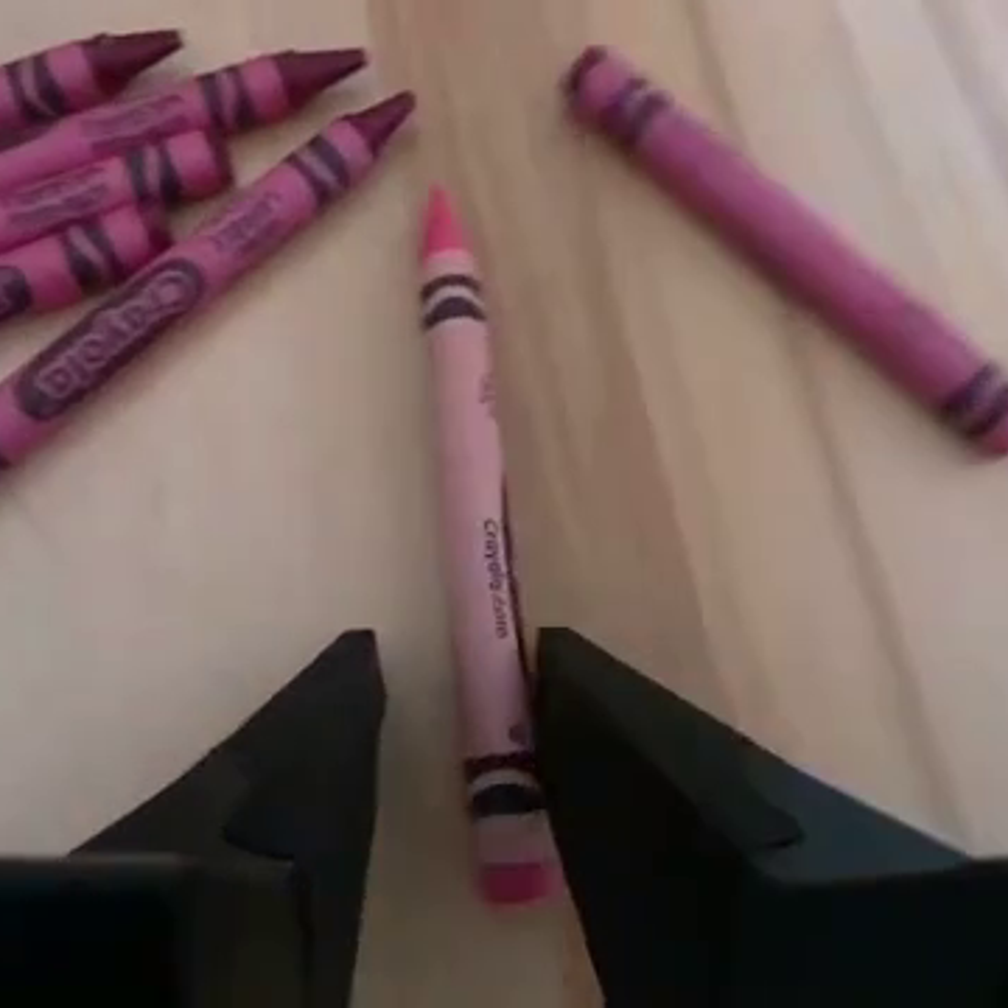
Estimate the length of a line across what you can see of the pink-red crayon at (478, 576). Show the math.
Real size ≈ 8.4 cm
Endpoints: (429, 194), (521, 903)
Size in pixels = √((521 - 429)² + (903 - 194)²) = 715 px
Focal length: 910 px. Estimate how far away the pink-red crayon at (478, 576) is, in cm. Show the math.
Distance from the camera = focal length · real size / size in pixels = 910 · 8.4 / 715 = 10.7 cm
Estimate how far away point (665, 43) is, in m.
0.12
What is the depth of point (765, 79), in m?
0.12
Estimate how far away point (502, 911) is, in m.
0.09
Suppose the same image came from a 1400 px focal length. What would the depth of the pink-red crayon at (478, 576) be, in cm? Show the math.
Distance from the camera = focal length · real size / size in pixels = 1400 · 8.4 / 715 = 16.4 cm
